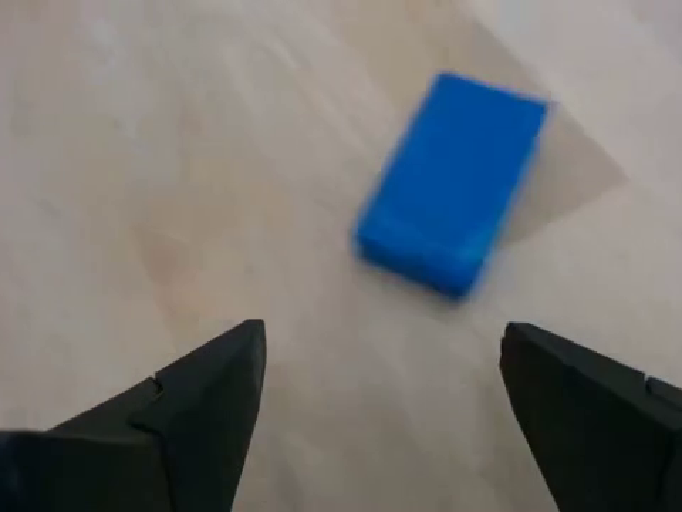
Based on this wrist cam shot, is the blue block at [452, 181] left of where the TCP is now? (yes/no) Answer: no
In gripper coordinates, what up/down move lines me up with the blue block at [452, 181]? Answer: You'd move 1.2 inches up.
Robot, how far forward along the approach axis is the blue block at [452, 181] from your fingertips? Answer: Estimated 1.1 inches.
